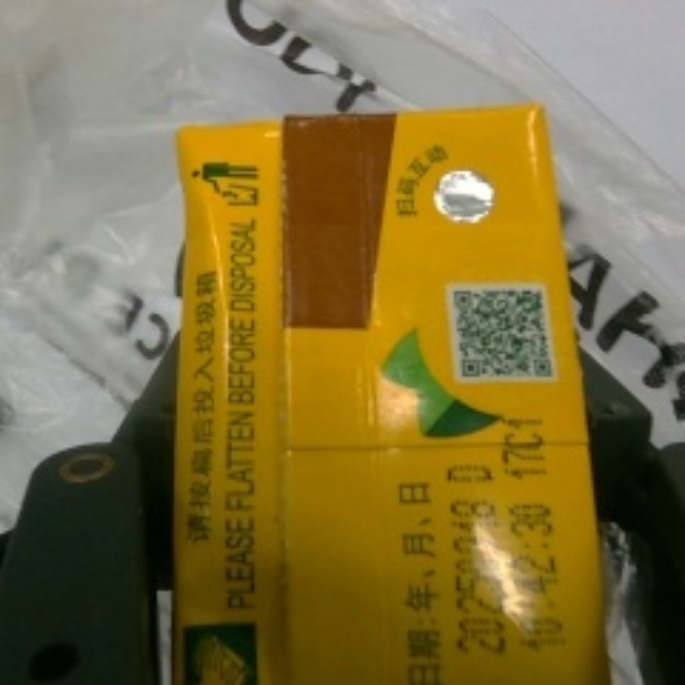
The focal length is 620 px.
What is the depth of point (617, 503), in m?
0.079
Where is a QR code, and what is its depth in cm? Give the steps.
Pixel: (498, 312)
Opposite edges: (453, 334), (547, 330)
Size in pixels = sqrt((547 - 453)^2 + (334 - 330)^2) = 94 px
Actual size: about 1.1 cm
Distance = focal length * actual size / size in pixels = 620 * 1.1 / 94 = 7.3 cm
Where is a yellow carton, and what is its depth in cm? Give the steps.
Pixel: (386, 549)
Opposite edges: (181, 395), (580, 395)
Size in pixels = 580 - 181 = 399 px
Actual size: about 4.7 cm
Distance = focal length * actual size / size in pixels = 620 * 4.7 / 399 = 7.3 cm
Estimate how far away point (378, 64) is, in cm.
20.5
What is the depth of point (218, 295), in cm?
7.7
